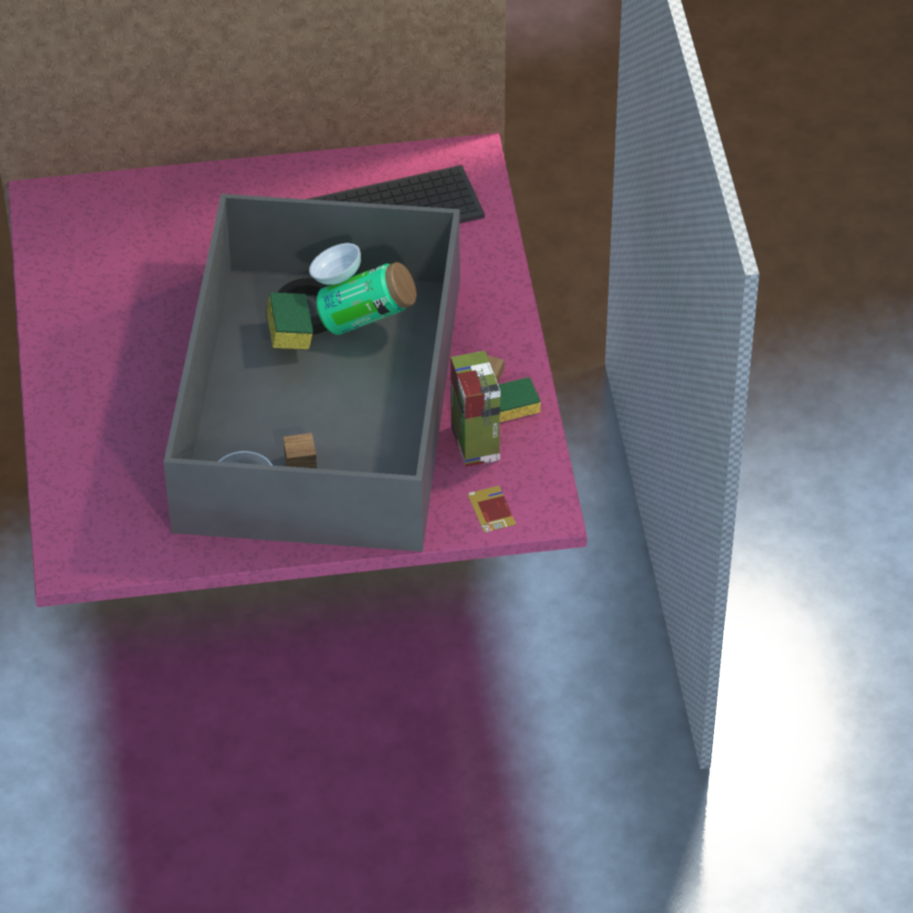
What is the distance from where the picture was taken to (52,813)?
17.788 feet

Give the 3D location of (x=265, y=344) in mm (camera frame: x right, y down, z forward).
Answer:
(-319, -187, 5248)

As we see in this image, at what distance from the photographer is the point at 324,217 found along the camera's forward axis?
5254 mm

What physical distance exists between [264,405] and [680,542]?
78.6 cm

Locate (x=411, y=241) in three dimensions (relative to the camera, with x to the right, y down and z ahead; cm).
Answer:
(-7.6, -36.0, 527.6)

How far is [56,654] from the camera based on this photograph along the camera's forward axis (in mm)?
5652

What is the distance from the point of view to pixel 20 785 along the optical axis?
17.915ft

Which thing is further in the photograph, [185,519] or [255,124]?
[255,124]

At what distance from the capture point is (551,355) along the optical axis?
241.55 inches

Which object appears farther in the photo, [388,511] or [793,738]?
[793,738]

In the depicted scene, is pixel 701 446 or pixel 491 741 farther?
pixel 491 741

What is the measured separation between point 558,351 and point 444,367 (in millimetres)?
1040

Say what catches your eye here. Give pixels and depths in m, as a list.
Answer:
- card [491,508]: 5.010 m
- sponge [519,399]: 5.126 m

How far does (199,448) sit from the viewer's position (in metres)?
5.095

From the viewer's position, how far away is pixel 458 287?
5.329 meters

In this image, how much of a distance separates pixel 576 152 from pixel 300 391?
152.6 cm

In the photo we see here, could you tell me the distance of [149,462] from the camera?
5080mm

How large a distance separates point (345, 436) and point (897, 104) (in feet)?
6.547
